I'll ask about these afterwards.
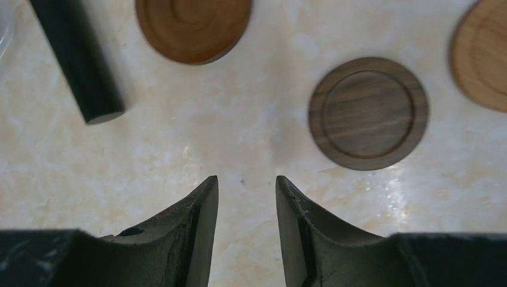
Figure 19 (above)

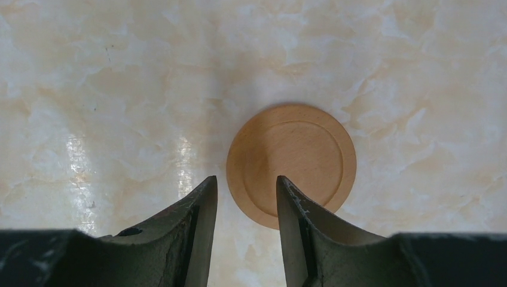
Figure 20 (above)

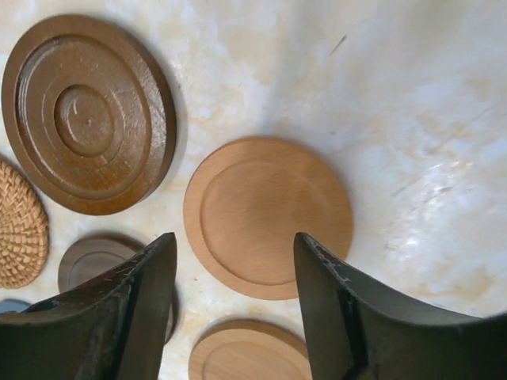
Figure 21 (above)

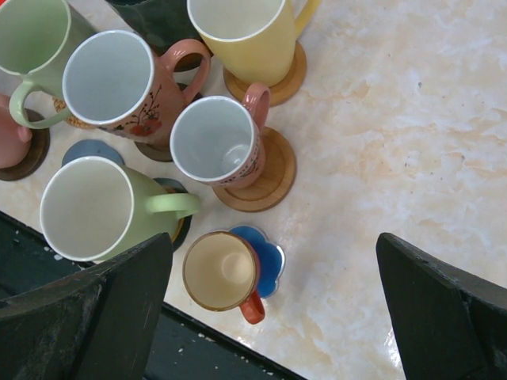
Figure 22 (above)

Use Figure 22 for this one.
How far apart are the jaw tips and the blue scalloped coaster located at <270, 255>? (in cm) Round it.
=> 19
